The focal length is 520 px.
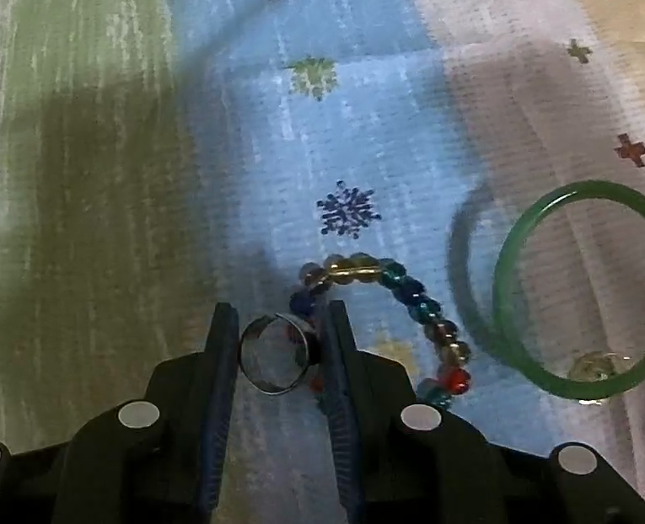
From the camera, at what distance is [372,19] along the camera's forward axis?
21.6 cm

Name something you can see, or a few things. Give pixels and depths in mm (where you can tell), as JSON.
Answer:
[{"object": "small metal ring", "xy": [270, 360]}, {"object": "striped cloth", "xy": [67, 43], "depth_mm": 203}]

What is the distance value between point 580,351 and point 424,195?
87 millimetres

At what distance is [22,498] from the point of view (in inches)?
2.43

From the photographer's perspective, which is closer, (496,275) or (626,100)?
(496,275)

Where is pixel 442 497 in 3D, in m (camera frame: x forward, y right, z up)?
(0.063, 0.016, -0.032)

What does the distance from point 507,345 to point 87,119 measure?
187mm

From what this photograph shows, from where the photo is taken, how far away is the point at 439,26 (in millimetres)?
219

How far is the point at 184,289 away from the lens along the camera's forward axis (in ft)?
0.581

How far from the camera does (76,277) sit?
173mm

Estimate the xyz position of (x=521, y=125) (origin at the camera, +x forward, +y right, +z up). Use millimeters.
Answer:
(208, 87, 57)

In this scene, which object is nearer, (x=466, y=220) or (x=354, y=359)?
(x=354, y=359)

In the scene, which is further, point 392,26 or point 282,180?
point 392,26

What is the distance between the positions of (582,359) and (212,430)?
15.5 cm

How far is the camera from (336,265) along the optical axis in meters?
0.186

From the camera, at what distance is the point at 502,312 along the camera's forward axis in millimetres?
180

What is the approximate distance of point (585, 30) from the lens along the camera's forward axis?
0.755ft

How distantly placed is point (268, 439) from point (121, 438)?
0.099 meters
